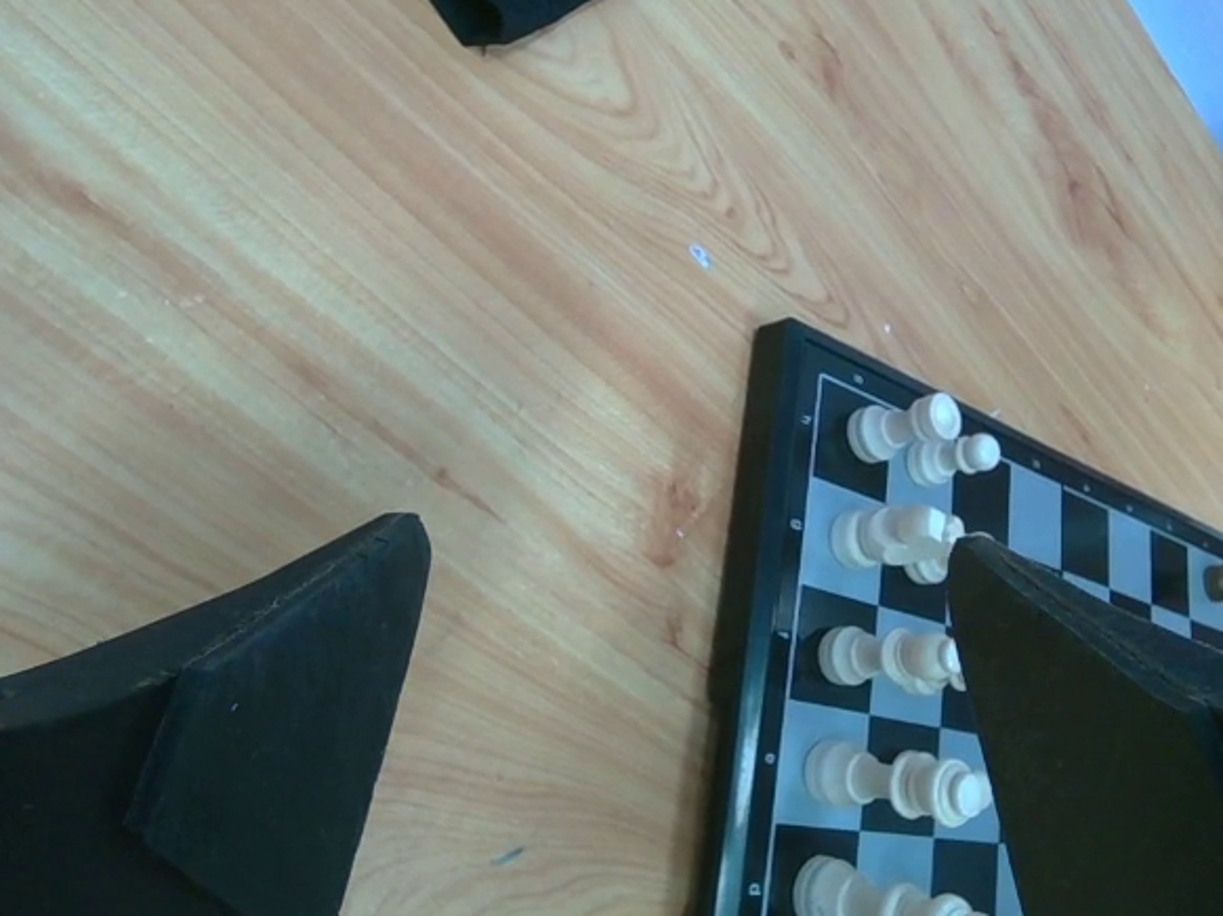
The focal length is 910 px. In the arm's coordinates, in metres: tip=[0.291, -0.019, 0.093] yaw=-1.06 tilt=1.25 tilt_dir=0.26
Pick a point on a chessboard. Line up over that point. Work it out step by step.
Chessboard: at (1070, 519)
Where the gripper would land: (474, 592)
Error right in the image ~ 0.227 m
Error up in the image ~ 0.046 m
Image right, in the arm's axes = (cos(yaw), sin(yaw)) = (cos(-1.06), sin(-1.06)) = (0.489, -0.872)
Image up, in the arm's axes = (-sin(yaw), cos(yaw)) = (0.872, 0.489)
Move = error right * image right + error up * image up = 0.227 * (0.489, -0.872) + 0.046 * (0.872, 0.489) = (0.151, -0.175) m
Target = tip + move = (0.291, -0.019) + (0.151, -0.175) = (0.442, -0.194) m
Distance to move = sqrt(0.151**2 + (-0.175)**2) = 0.231 m
Lined up already (within 0.02 m)? 0.231 >= 0.02, so no
